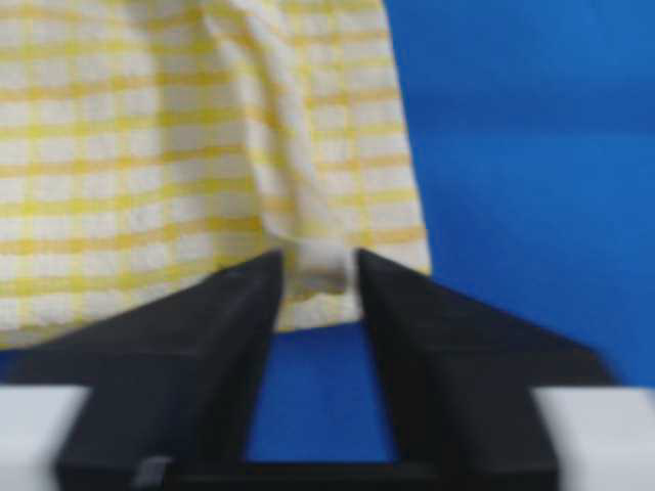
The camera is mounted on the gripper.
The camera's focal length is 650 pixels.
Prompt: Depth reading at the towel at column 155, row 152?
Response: 8.0 inches, roughly.

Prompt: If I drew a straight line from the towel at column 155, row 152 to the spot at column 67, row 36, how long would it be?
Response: Straight line: 2.0 inches.

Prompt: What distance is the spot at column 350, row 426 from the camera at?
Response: Its depth is about 7.2 inches.

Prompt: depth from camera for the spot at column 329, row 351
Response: Around 7.5 inches.

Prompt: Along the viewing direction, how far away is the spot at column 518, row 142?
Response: 8.6 inches from the camera.

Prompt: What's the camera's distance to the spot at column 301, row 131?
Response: About 7.8 inches.

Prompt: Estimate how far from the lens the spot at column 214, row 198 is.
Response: That's 7.7 inches.

